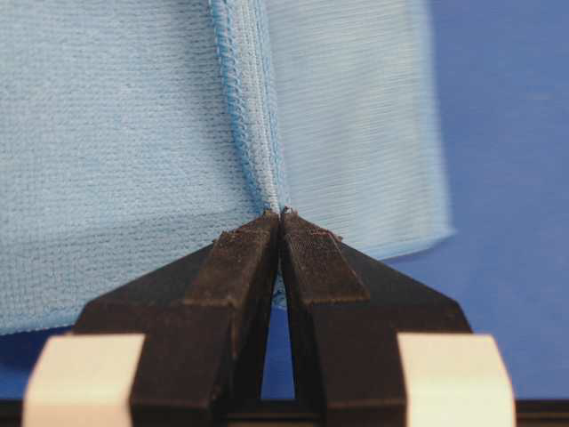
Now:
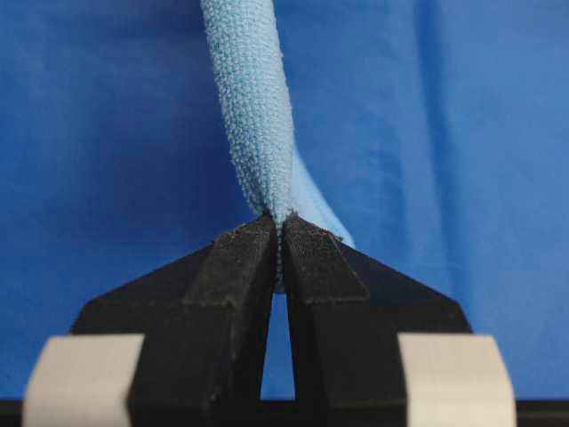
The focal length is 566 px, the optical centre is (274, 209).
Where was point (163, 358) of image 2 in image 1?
on the gripper
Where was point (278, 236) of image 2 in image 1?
moved
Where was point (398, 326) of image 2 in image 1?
on the gripper
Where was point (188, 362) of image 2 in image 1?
on the gripper
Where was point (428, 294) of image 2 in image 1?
on the gripper
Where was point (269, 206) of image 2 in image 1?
moved
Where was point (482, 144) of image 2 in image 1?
out of view
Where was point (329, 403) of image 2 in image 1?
on the gripper
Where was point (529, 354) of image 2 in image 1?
hidden
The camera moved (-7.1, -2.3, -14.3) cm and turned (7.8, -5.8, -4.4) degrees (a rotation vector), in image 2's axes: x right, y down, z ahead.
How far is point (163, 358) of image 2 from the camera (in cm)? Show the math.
Match in image 1: it moves with the camera, so can't triangulate
Depth by eye ≈ 7.6 cm
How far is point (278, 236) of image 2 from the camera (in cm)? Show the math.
Match in image 1: it moved, so can't triangulate
Depth by eye ≈ 15.1 cm
